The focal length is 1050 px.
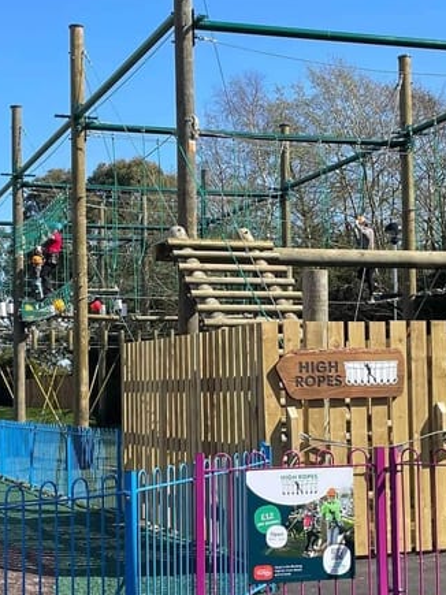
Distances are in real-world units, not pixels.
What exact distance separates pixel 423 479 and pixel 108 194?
41506 mm

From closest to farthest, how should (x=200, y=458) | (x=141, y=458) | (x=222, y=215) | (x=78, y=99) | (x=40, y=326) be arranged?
(x=200, y=458) → (x=141, y=458) → (x=78, y=99) → (x=222, y=215) → (x=40, y=326)

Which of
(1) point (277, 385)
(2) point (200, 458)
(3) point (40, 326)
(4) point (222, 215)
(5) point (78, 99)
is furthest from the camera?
(3) point (40, 326)

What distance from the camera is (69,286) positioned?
24.6 metres

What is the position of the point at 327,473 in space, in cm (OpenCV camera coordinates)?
(79, 133, 786)

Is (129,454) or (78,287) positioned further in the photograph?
(78,287)

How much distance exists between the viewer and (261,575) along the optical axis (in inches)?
304

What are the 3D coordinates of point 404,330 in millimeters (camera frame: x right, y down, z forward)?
(1920, 347, 11051)

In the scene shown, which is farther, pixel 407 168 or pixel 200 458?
pixel 407 168

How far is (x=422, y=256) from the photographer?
1594 cm

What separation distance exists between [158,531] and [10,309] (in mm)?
21603

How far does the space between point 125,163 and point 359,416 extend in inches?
1814

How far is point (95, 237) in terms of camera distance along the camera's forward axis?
92.2 feet

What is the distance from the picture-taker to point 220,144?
3899 centimetres

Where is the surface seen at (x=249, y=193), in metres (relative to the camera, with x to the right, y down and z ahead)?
(0.65, -2.53, 25.61)

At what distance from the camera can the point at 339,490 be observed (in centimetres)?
787

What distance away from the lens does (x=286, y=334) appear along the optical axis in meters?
10.7

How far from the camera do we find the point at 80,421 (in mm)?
19748

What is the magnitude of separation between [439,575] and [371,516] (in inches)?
46.3

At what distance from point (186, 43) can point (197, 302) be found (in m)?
3.31

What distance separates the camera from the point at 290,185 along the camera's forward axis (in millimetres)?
24647

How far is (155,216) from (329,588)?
30554 mm

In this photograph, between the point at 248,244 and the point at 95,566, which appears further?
the point at 248,244
